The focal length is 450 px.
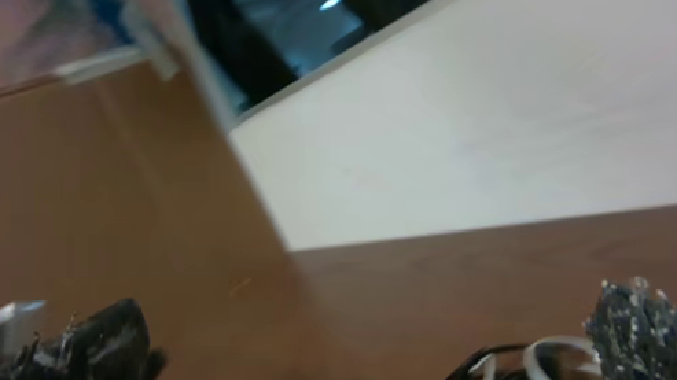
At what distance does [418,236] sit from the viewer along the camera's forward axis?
838 mm

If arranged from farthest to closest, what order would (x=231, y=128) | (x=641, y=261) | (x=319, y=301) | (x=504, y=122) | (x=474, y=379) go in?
(x=231, y=128), (x=319, y=301), (x=504, y=122), (x=641, y=261), (x=474, y=379)

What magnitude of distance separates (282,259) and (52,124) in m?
0.568

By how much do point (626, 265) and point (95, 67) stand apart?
3.407 feet

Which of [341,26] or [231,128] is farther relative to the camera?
[231,128]

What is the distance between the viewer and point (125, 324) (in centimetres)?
8.9

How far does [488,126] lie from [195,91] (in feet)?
2.476

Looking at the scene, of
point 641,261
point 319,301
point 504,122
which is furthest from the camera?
point 319,301

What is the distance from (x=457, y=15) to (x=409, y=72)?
0.122m

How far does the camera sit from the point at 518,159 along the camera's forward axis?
0.649 meters

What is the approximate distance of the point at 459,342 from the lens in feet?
1.612

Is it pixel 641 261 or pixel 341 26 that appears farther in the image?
pixel 341 26

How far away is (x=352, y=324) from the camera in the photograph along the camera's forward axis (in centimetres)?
64.4

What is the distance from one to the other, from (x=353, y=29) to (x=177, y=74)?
1.667 feet

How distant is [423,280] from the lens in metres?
0.664

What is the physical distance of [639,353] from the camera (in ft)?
0.256

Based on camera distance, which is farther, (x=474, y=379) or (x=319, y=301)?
(x=319, y=301)

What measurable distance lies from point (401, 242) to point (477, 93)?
324 millimetres

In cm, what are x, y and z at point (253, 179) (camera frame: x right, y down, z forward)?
(-21.8, -2.9, 115.9)

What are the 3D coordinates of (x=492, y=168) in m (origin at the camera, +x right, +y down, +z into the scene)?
(0.241, -0.035, 0.685)

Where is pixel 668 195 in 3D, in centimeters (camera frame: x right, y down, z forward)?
(41.2, 0.7, 53.6)

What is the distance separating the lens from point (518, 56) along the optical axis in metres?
0.584

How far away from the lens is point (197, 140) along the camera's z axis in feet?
3.597
